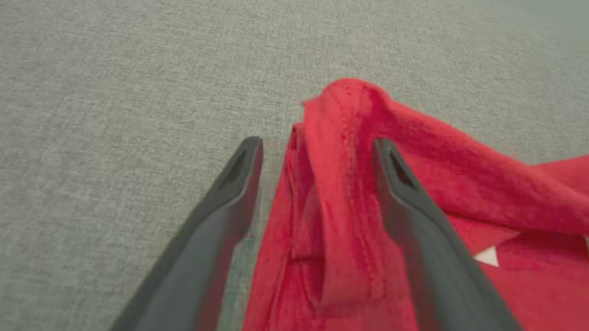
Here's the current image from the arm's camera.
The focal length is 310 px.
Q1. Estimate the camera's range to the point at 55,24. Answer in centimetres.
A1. 16.0 cm

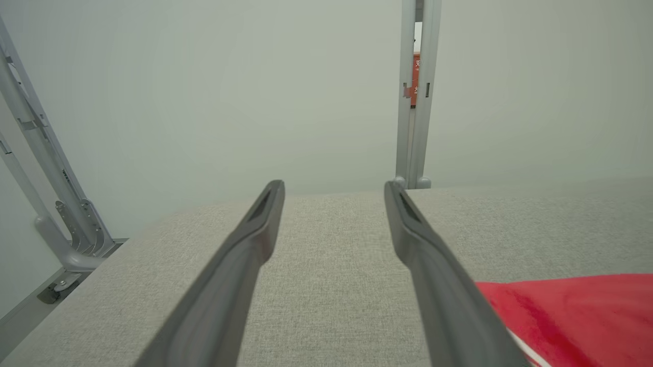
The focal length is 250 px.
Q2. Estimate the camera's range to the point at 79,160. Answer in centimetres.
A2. 72.6 cm

